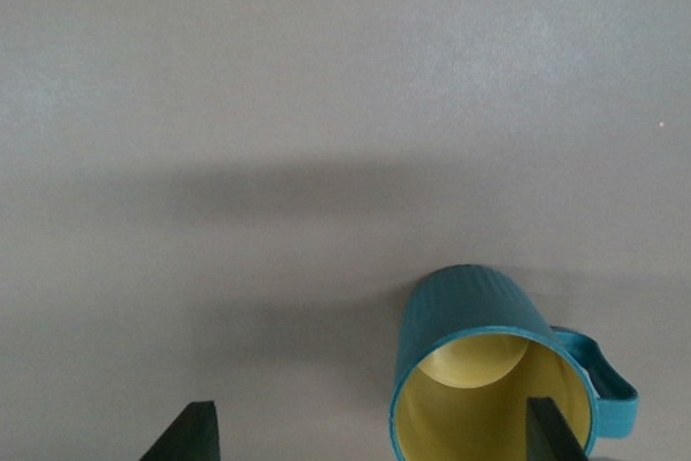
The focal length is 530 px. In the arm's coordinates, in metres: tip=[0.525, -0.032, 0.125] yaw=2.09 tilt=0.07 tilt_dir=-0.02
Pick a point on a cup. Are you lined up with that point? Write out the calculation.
Cup: at (477, 350)
Going straight down, the gripper lands at: (393, 286)
Offset right in the image ≈ 0.047 m
Offset up in the image ≈ -0.037 m
Image right, in the arm's axes = (cos(yaw), sin(yaw)) = (cos(2.09), sin(2.09)) = (-0.496, 0.868)
Image up, in the arm's axes = (-sin(yaw), cos(yaw)) = (-0.868, -0.496)
Move = offset right · image right + offset up · image up = 0.047 · (-0.496, 0.868) + (-0.037) · (-0.868, -0.496) = (0.009, 0.059) m
Goal = tip + move = (0.525, -0.032) + (0.009, 0.059) = (0.534, 0.027) m
Length of the move = √(0.009² + 0.059²) = 0.060 m
Lined up (within 0.02 m)? 0.060 ≥ 0.02, so no
